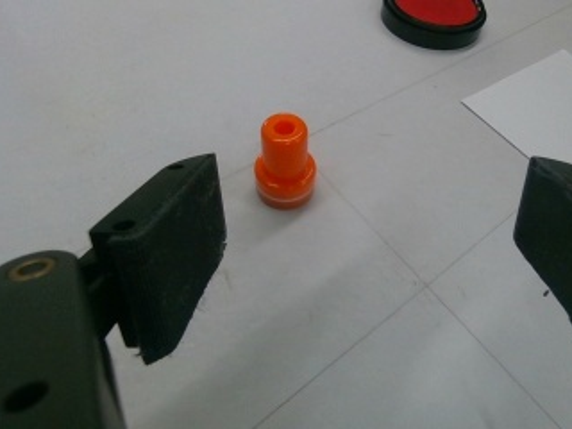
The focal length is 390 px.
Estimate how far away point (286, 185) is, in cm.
15.8
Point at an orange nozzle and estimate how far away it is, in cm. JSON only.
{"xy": [285, 165], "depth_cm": 15.1}
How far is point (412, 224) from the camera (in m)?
0.17
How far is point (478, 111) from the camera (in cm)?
21.5
